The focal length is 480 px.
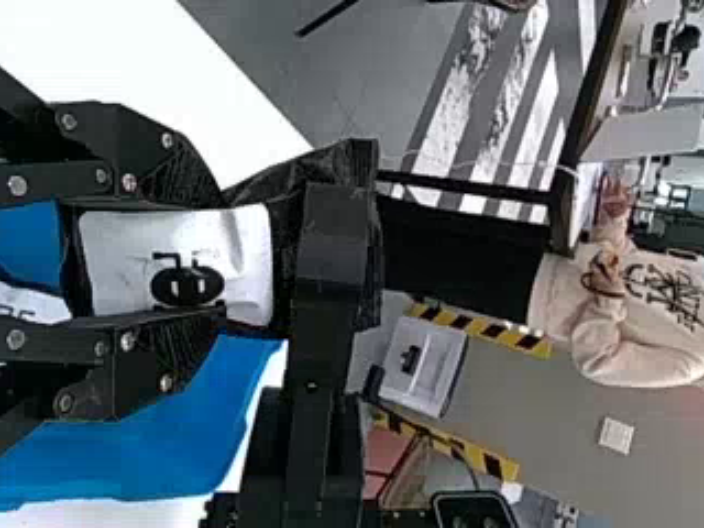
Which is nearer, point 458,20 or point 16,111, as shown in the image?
point 16,111

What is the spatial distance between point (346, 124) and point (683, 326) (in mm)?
1356

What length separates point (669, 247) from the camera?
157.8 centimetres

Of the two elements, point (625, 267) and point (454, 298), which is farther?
point (454, 298)

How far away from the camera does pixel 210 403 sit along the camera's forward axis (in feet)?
1.756

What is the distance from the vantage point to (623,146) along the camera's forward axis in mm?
1101

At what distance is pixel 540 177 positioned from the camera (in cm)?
445.0

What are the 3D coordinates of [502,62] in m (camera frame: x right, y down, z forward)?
(1.033, -1.380, 3.188)

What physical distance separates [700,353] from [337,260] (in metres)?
1.463

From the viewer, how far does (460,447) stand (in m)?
2.318

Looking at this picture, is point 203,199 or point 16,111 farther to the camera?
point 203,199

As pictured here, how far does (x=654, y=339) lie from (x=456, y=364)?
1203 mm

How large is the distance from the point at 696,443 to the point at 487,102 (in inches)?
88.54

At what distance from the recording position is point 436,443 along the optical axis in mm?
2375

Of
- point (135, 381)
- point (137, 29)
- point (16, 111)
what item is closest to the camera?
point (16, 111)

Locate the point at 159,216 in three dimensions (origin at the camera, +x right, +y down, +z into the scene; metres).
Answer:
(-0.061, -0.015, 0.155)

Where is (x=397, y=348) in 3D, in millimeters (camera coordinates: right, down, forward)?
(248, 460, 2580)

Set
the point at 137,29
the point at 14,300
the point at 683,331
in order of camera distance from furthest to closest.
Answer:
the point at 683,331 > the point at 137,29 > the point at 14,300

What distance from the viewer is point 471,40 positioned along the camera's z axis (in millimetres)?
2717

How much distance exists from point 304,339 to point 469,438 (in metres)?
2.429

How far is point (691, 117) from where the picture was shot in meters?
1.107

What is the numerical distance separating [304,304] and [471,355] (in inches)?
97.51

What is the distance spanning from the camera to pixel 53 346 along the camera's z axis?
110 millimetres
